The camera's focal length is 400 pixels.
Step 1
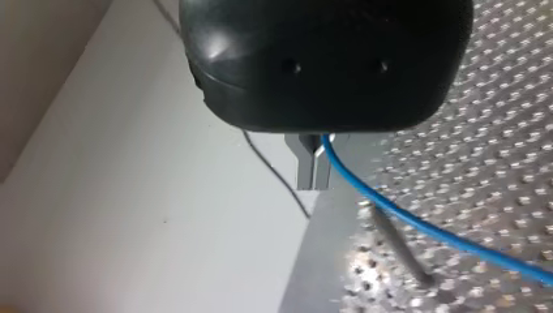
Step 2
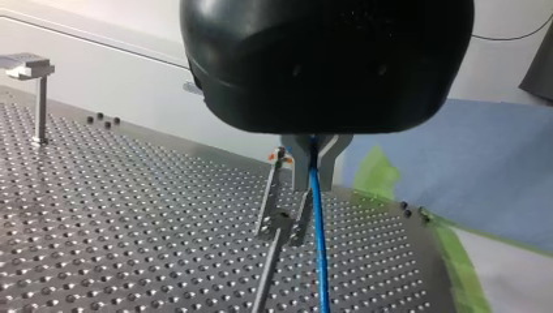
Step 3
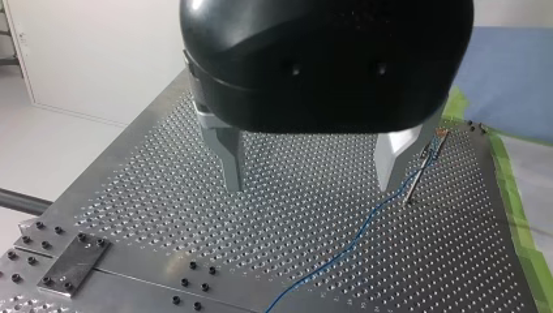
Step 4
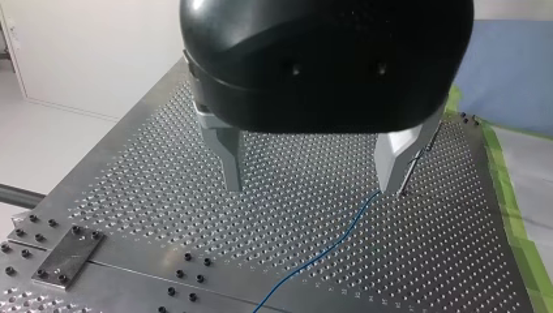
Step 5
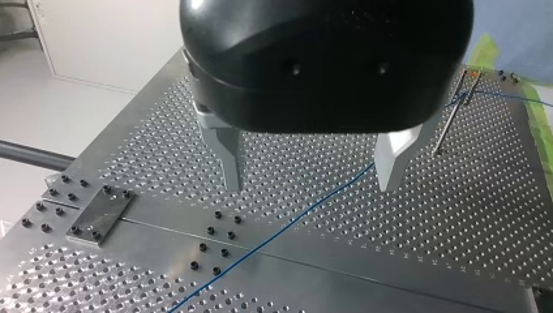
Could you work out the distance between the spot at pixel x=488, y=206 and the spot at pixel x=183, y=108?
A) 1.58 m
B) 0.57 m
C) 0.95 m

B

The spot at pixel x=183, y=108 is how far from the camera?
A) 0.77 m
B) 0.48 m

A

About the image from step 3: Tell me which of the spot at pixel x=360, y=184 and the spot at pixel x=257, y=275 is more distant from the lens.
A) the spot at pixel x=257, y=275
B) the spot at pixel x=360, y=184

B

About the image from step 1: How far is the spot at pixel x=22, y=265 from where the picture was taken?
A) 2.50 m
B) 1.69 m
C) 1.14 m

B

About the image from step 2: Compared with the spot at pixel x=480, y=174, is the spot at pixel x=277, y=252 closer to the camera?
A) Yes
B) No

A

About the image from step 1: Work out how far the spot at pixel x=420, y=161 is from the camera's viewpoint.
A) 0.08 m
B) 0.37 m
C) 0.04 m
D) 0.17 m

B

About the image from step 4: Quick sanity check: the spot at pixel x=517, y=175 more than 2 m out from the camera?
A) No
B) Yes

A

